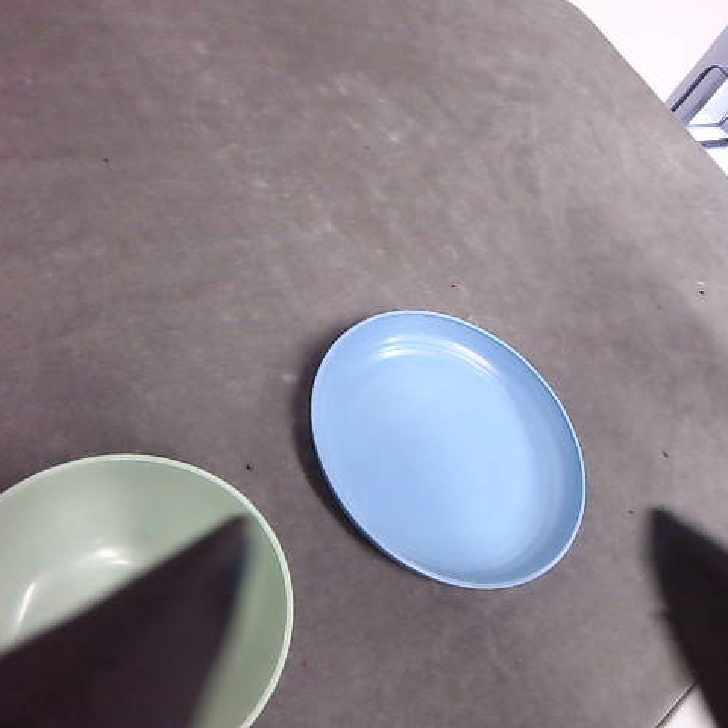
| sideways offset of the green bowl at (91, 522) from fingertips | 16.6 cm to the left |
| the blue plate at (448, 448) distance along gripper axis | 31.2 cm |
| fingertip advance needed to reach the green bowl | 16.8 cm |
| the blue plate offset left or right of the fingertips | 0.3 cm to the left |
